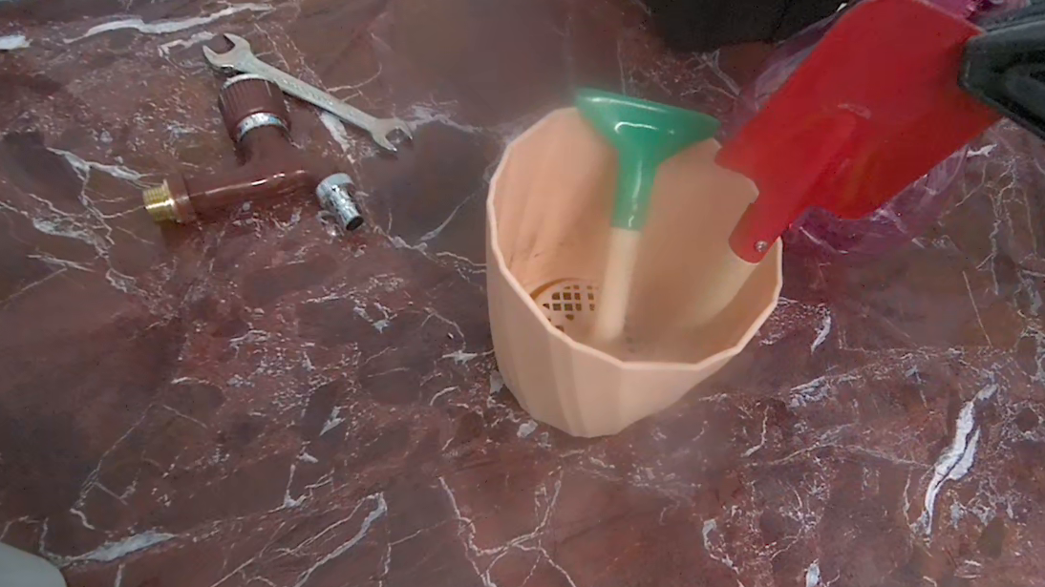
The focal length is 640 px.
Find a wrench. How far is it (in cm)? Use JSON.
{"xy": [391, 132], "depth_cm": 43.7}
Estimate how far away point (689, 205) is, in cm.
33.5
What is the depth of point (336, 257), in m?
0.390
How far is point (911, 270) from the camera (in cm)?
48.1
